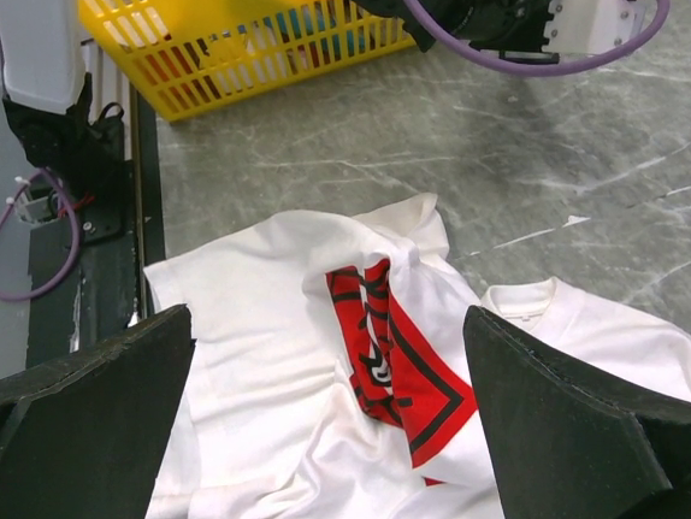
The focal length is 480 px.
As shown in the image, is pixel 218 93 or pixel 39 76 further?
pixel 218 93

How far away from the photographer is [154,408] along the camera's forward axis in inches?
4.69

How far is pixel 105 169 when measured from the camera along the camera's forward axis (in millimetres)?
556

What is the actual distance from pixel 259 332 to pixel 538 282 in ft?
0.877

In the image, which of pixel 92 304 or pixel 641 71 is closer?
pixel 92 304

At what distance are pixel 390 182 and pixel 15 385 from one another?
0.464 metres

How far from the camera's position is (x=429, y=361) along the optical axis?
0.318 meters

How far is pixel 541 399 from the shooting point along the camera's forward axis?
93mm

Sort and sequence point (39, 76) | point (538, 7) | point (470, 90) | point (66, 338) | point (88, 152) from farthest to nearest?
point (470, 90), point (88, 152), point (66, 338), point (39, 76), point (538, 7)

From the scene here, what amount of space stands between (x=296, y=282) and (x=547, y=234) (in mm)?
251

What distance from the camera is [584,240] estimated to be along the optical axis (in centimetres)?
45.6

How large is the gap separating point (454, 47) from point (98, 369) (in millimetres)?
338

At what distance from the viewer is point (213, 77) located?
57.1 centimetres

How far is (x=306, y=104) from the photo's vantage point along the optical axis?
602 millimetres

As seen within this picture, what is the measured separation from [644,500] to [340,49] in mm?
608

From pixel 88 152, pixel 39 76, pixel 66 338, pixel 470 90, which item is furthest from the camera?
pixel 470 90

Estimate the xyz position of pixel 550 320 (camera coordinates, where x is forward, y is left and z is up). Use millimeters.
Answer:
(404, -176, -53)

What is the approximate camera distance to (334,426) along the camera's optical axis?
15.21 inches

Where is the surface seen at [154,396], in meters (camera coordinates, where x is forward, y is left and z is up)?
(0.119, 0.048, -0.035)

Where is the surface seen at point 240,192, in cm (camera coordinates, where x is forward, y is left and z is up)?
(54.8, 12.2, 7.8)

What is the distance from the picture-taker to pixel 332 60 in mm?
603

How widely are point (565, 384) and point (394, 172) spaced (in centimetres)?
45.9

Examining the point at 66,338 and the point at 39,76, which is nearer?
the point at 39,76
